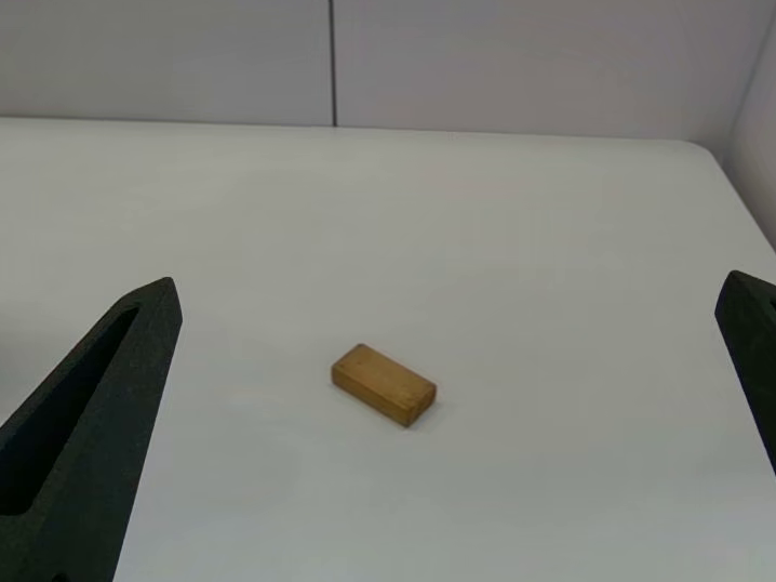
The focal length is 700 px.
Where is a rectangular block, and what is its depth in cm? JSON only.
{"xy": [373, 378], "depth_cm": 42.7}
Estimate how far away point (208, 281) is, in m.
0.525
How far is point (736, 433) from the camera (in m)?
0.415
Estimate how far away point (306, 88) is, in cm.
68.0
